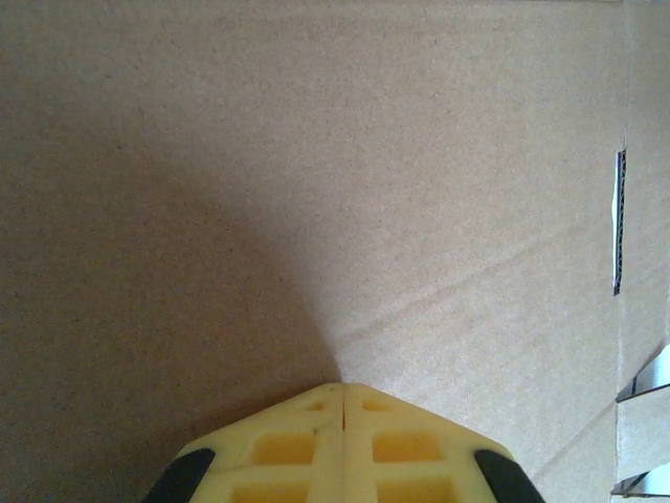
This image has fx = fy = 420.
Along the tool's pointing axis, how far past the tip is the plain brown corrugated-cardboard paper box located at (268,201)? Tell me briefly. -> About 0.009 m.
The plain brown corrugated-cardboard paper box: lateral and vertical shift needed to align the TCP? Tell me briefly. -> Shift 0.014 m left and 0.045 m up.
